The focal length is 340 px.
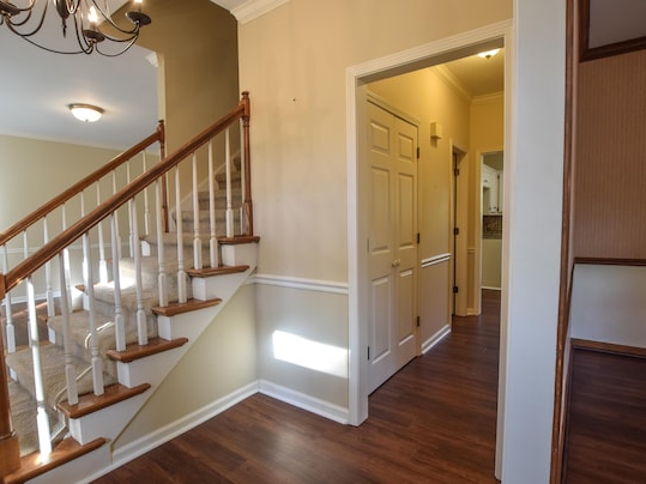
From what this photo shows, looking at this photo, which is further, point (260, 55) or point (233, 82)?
point (233, 82)

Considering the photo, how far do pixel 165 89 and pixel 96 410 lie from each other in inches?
95.4

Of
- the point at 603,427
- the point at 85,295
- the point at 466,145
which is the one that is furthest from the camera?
the point at 466,145

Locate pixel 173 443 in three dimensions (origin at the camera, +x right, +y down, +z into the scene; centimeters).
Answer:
(-85, 114, 191)

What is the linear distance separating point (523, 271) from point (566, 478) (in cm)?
132

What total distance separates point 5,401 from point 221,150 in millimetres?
2550

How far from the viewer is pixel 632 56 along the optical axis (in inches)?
106

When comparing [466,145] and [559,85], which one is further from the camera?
[466,145]

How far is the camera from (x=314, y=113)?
2.10 meters

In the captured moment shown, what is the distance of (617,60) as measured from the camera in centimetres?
275

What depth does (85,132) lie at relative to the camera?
547 cm

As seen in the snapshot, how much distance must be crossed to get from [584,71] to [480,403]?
288 centimetres

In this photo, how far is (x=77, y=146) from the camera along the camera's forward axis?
592 cm

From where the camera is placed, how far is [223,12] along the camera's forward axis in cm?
321

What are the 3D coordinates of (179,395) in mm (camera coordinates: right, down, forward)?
(-856, 916, 2009)

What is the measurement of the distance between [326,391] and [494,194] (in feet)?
18.8

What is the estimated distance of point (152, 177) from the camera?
1.88 meters

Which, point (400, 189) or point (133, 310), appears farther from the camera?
point (400, 189)

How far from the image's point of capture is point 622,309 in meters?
2.98

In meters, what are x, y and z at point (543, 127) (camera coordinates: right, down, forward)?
(0.55, -0.29, 0.85)

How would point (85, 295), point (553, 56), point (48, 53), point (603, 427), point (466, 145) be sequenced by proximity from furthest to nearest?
point (466, 145) > point (48, 53) > point (85, 295) > point (603, 427) > point (553, 56)

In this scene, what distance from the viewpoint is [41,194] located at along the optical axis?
18.2 ft

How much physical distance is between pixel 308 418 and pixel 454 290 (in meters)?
2.86
